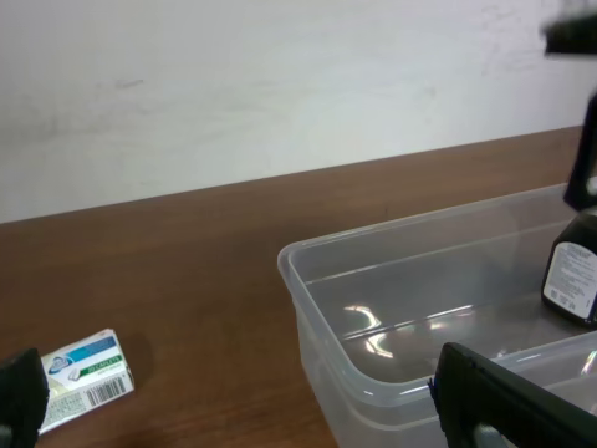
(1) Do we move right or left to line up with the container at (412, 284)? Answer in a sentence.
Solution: The container at (412, 284) is positioned to the gripper's right.
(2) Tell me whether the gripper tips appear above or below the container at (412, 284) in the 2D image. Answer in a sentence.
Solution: The gripper tips appear below the container at (412, 284) in the 2D image.
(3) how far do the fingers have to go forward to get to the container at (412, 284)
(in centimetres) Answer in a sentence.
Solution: Along the gripper's pointing direction, the container at (412, 284) lies ahead of the fingertips by 19.2 centimetres.
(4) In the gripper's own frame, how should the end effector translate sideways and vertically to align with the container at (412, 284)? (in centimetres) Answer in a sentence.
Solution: The sideways and vertical offset from the gripper's axis to the container at (412, 284) is 13.2 centimetres to the right and 10.8 centimetres down.
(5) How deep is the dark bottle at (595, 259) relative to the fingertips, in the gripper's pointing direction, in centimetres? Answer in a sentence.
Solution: For the fingertips to be even with the dark bottle at (595, 259), the arm must advance 17.4 centimetres.
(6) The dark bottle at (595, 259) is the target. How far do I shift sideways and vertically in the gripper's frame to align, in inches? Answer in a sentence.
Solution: Aligning the claw with the dark bottle at (595, 259) in the gripper frame takes 9.8 inches to the right and 2.9 inches down.
